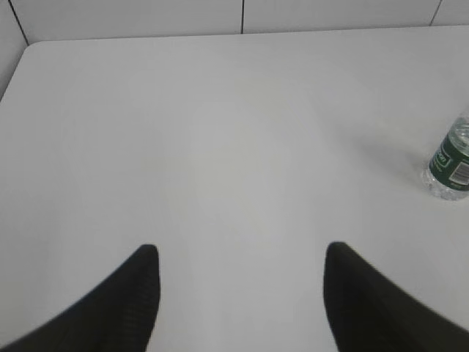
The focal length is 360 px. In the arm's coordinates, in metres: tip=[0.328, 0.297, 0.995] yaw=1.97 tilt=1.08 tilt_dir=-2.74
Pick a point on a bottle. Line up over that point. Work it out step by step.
Bottle: at (453, 163)
Going straight down, the gripper lands: below the image
Gap right in the image ≈ 0.248 m
Gap up in the image ≈ 0.224 m
Image right, in the arm's axes = (cos(yaw), sin(yaw)) = (cos(1.97), sin(1.97)) = (-0.389, 0.921)
Image up, in the arm's axes = (-sin(yaw), cos(yaw)) = (-0.921, -0.389)
Move = gap right × image right + gap up × image up = 0.248 × (-0.389, 0.921) + 0.224 × (-0.921, -0.389) = (-0.303, 0.141) m
Goal = tip + move = (0.328, 0.297) + (-0.303, 0.141) = (0.025, 0.438) m
Distance to move = √((-0.303)² + 0.141²) = 0.334 m
Lined up already (within 0.02 m)? 0.334 ≥ 0.02, so no
